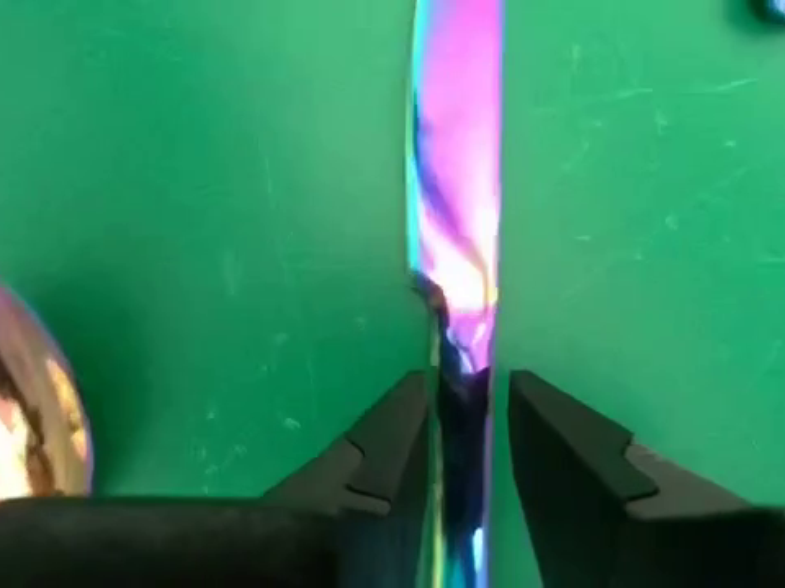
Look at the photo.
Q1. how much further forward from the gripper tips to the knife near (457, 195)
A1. The fingertips would draw level with the knife near (457, 195) after a forward move of 1.4 centimeters.

